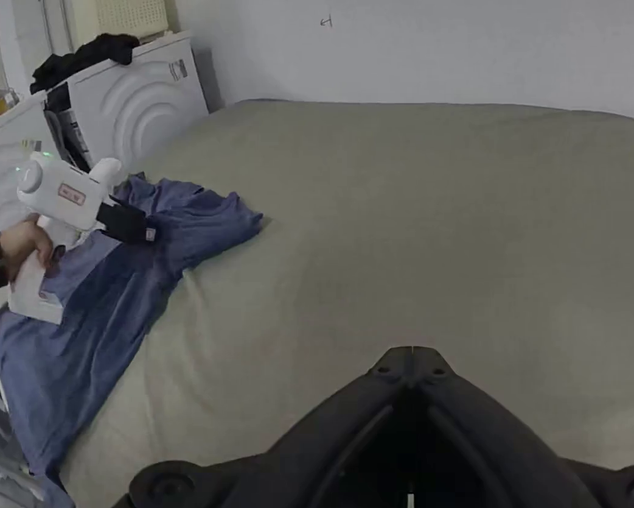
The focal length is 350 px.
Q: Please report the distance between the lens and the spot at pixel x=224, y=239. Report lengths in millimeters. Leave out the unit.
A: 524
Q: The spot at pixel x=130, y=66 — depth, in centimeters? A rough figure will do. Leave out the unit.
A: 102
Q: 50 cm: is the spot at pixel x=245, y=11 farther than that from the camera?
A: yes
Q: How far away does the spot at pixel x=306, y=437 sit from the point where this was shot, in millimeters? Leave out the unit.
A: 73
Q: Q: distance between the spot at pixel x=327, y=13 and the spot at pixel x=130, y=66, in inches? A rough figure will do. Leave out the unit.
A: 28
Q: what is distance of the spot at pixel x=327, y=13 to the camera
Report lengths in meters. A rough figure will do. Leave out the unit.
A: 0.95
